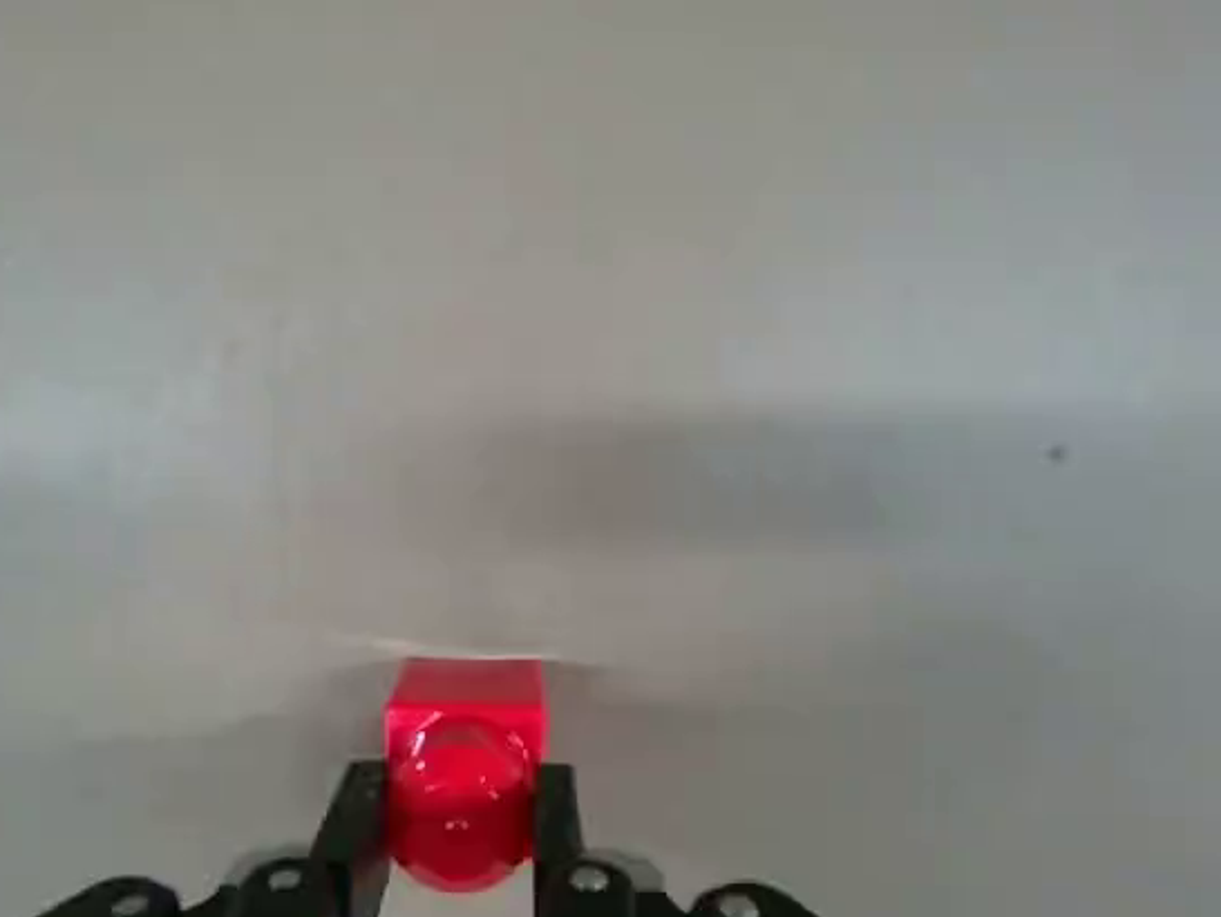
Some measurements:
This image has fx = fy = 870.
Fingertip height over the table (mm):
35
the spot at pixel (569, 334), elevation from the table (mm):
0
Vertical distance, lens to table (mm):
184
